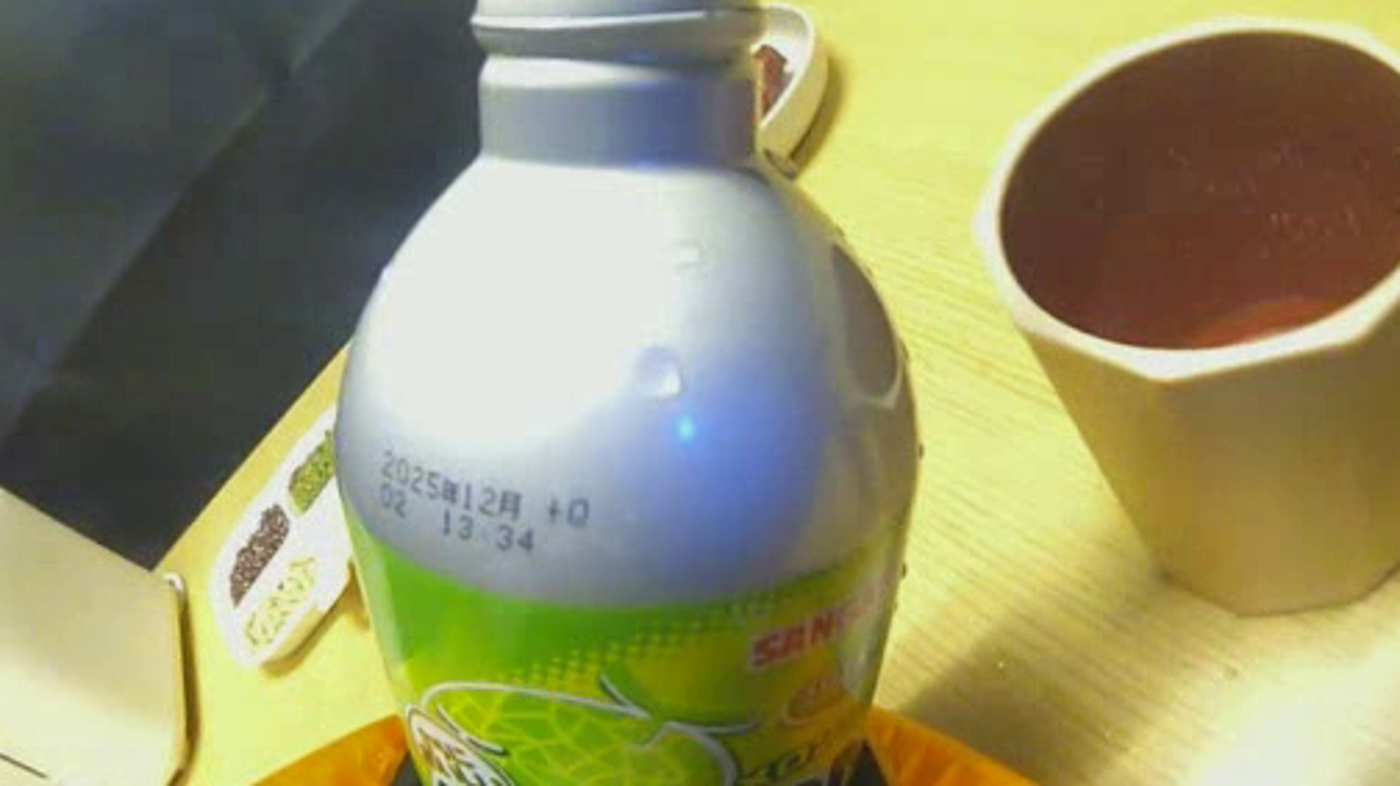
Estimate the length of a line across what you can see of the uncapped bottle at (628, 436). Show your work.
True span ≈ 5.6 cm
Edge pixels: (343, 498), (908, 377)
Apparent span = √((908 − 343)² + (498 − 377)²) = 578 px
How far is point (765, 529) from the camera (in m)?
0.076
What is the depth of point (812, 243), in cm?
8.4
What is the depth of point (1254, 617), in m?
0.155
